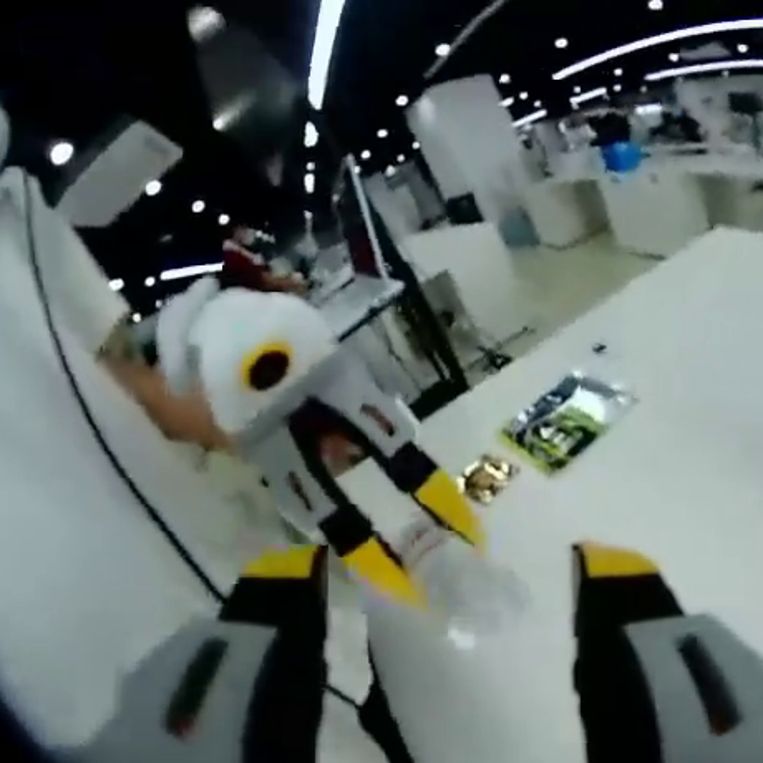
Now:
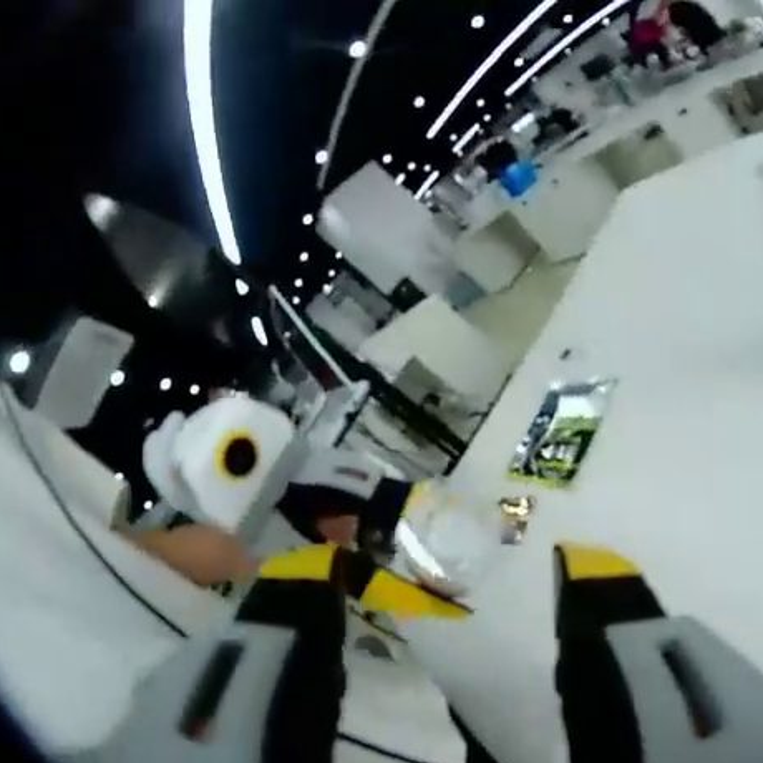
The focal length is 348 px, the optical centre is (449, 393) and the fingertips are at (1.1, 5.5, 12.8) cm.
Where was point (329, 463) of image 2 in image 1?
[357, 397]
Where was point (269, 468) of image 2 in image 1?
[293, 383]
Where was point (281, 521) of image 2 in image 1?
[283, 433]
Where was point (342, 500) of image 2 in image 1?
[354, 434]
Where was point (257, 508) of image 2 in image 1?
[264, 419]
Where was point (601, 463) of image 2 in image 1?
[593, 466]
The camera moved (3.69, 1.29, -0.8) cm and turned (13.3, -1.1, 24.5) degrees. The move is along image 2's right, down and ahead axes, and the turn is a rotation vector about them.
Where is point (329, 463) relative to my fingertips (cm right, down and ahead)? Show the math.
Same point in image 1: (357, 397)
Lens distortion: too large to triangulate
Estimated depth: about 19.8 cm
Right of the camera: about -7.2 cm
Down from the camera: about 4.2 cm
Offset = (right, down, depth) - fingertips = (-7.2, 4.2, 19.8) - (1.1, 5.5, 12.8) = (-8.3, -1.3, 7.0) cm
Between the fingers? no
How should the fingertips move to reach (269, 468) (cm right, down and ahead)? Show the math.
Same point in image 1: (293, 383)
Lens distortion: too large to triangulate
Estimated depth: about 17.7 cm
Right of the camera: about -10.3 cm
Down from the camera: about 4.3 cm
Offset = (right, down, depth) - fingertips = (-10.3, 4.3, 17.7) - (1.1, 5.5, 12.8) = (-11.4, -1.2, 4.9) cm
Between the fingers? no
